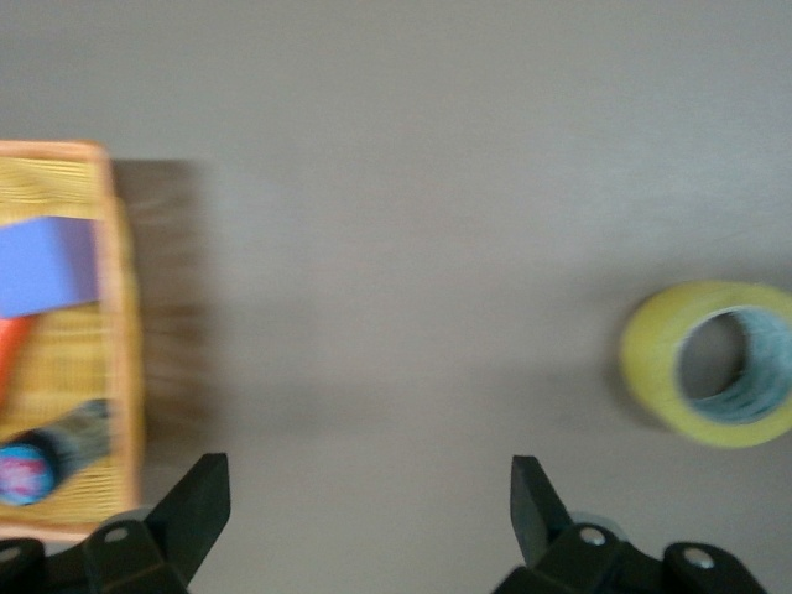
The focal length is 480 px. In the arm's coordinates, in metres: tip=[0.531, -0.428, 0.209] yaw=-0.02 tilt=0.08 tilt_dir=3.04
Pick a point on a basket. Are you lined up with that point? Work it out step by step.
Basket: at (78, 355)
Where the gripper would land: (408, 360)
Error right in the picture ≈ -0.269 m
Error up in the picture ≈ 0.006 m
Picture right, in the arm's axes = (cos(yaw), sin(yaw)) = (cos(-0.02), sin(-0.02)) = (1.000, -0.020)
Picture up, in the arm's axes = (-sin(yaw), cos(yaw)) = (0.020, 1.000)
Move = error right × picture right + error up × picture up = -0.269 × (1.000, -0.020) + 0.006 × (0.020, 1.000) = (-0.269, 0.011) m
Goal = tip + move = (0.531, -0.428) + (-0.269, 0.011) = (0.262, -0.417) m
Distance to move = √((-0.269)² + 0.011²) = 0.269 m
Lined up (within 0.02 m)? 0.269 ≥ 0.02, so no
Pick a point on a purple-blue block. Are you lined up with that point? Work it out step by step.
Purple-blue block: at (47, 253)
Where the gripper would land: (408, 360)
Error right in the picture ≈ -0.236 m
Error up in the picture ≈ 0.087 m
Picture right, in the arm's axes = (cos(yaw), sin(yaw)) = (cos(-0.02), sin(-0.02)) = (1.000, -0.020)
Picture up, in the arm's axes = (-sin(yaw), cos(yaw)) = (0.020, 1.000)
Move = error right × picture right + error up × picture up = -0.236 × (1.000, -0.020) + 0.087 × (0.020, 1.000) = (-0.234, 0.092) m
Goal = tip + move = (0.531, -0.428) + (-0.234, 0.092) = (0.297, -0.336) m
Distance to move = √((-0.234)² + 0.092²) = 0.251 m
Lined up (within 0.02 m)? 0.251 ≥ 0.02, so no
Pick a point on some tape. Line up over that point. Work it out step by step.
Tape: at (749, 413)
Where the gripper would land: (408, 360)
Error right in the picture ≈ 0.232 m
Error up in the picture ≈ -0.031 m
Picture right, in the arm's axes = (cos(yaw), sin(yaw)) = (cos(-0.02), sin(-0.02)) = (1.000, -0.020)
Picture up, in the arm's axes = (-sin(yaw), cos(yaw)) = (0.020, 1.000)
Move = error right × picture right + error up × picture up = 0.232 × (1.000, -0.020) + (-0.031) × (0.020, 1.000) = (0.231, -0.036) m
Goal = tip + move = (0.531, -0.428) + (0.231, -0.036) = (0.762, -0.464) m
Distance to move = √(0.231² + (-0.036)²) = 0.234 m
Lined up before moving (within 0.02 m)? 0.234 ≥ 0.02, so no
